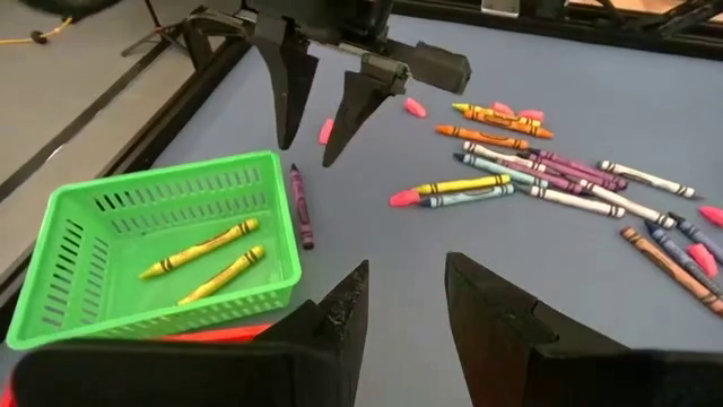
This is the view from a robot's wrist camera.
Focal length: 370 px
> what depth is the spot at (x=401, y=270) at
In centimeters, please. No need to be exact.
Roughly 28 cm.
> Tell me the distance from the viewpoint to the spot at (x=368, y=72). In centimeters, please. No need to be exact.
Roughly 23 cm.
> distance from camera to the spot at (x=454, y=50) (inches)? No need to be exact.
Roughly 18 in.
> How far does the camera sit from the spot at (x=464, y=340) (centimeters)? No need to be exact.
Roughly 9 cm.
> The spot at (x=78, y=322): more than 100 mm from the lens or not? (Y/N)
Y.
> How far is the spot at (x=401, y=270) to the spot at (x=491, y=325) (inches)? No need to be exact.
Roughly 8 in.
